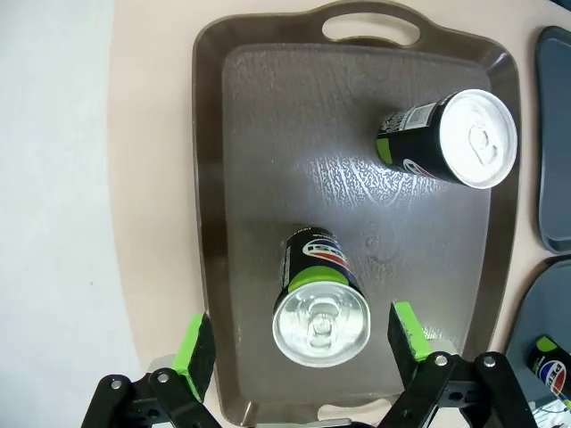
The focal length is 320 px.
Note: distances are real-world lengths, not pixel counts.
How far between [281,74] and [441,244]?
20.8 cm

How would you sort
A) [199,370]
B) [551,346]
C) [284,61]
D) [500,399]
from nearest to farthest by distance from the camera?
1. [500,399]
2. [199,370]
3. [284,61]
4. [551,346]

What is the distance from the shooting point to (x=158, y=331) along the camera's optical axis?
0.296 meters

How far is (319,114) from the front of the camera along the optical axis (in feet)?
0.816

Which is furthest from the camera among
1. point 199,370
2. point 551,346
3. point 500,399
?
point 551,346

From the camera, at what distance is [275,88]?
24.3cm

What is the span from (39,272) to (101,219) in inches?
4.52

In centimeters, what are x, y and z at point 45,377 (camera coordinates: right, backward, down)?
(-33.9, -31.6, 20.3)

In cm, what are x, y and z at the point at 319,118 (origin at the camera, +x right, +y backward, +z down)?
(2.3, -25.0, -9.1)

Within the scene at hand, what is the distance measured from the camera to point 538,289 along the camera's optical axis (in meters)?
0.303

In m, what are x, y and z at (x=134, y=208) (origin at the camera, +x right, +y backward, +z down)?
(-0.140, -0.264, -0.020)

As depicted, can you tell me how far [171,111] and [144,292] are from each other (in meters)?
0.170

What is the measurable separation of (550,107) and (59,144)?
1.649 feet

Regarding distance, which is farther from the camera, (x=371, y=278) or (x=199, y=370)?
(x=371, y=278)

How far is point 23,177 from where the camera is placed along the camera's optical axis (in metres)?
0.250

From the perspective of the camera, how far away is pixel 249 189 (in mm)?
262

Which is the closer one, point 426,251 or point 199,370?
point 199,370

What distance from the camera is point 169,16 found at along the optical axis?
22.2cm

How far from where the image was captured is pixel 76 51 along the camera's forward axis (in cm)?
22.3

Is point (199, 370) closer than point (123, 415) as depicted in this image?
No

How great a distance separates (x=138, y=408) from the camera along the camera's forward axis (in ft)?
0.270

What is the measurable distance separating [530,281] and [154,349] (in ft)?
1.405

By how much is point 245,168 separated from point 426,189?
0.516 ft
